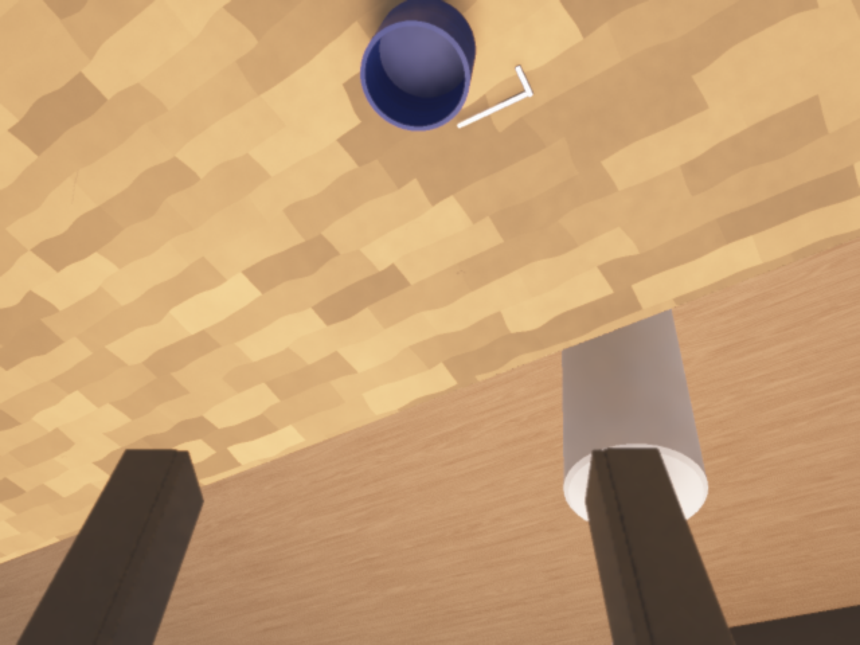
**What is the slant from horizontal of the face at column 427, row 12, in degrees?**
89 deg.

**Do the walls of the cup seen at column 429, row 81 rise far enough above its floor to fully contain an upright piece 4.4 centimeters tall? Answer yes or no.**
No.

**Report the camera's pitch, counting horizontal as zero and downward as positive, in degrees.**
50 deg.

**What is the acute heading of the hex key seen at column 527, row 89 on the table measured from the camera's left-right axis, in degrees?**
29 deg.

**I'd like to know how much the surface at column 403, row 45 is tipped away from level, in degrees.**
0 deg.

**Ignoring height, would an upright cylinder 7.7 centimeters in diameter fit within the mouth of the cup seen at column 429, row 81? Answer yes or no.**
No.

